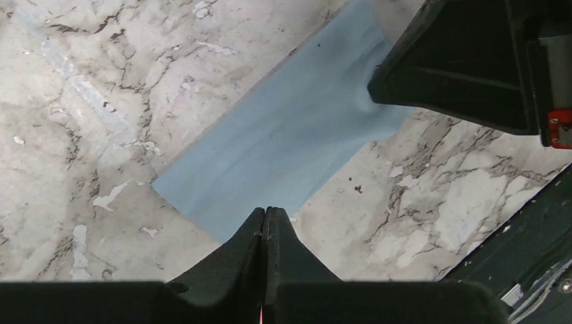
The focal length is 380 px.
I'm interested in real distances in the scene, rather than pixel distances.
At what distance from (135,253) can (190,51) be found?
0.103 metres

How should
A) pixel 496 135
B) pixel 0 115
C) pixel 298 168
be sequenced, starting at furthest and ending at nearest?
pixel 496 135 → pixel 298 168 → pixel 0 115

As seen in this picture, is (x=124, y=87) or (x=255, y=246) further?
(x=124, y=87)

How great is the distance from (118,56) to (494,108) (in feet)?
0.531

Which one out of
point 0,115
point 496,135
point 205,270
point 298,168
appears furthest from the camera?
point 496,135

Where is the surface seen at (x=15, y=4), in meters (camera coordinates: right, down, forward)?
(-0.111, -0.064, 0.156)

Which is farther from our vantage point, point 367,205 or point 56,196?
point 367,205

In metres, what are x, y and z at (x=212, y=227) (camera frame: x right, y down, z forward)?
(-0.038, 0.034, 0.199)

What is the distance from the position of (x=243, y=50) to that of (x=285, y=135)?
47mm

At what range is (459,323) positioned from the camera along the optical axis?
0.031m

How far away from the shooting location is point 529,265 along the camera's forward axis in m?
0.270

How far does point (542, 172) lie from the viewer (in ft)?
0.830

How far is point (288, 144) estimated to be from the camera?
0.659ft

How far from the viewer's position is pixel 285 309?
0.106 feet

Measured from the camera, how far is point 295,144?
0.202m

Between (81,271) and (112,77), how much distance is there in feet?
0.314

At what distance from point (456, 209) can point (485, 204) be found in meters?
0.022

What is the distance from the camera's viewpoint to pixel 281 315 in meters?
0.032

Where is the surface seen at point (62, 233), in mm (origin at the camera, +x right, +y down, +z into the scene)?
(-106, 34, 180)

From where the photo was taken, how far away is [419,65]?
0.543ft

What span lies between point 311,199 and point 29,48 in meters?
0.149

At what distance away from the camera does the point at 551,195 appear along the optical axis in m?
0.261
